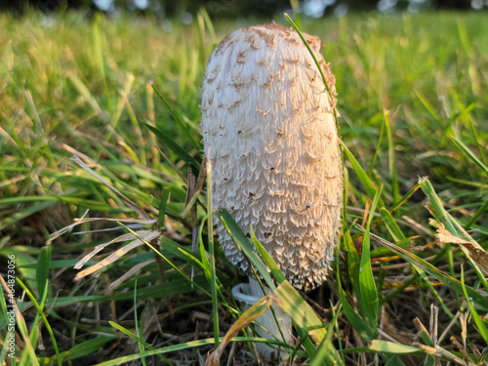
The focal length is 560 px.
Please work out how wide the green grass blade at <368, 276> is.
It's about 0.5 cm across.
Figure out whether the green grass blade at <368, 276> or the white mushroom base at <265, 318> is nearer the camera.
The green grass blade is closest.
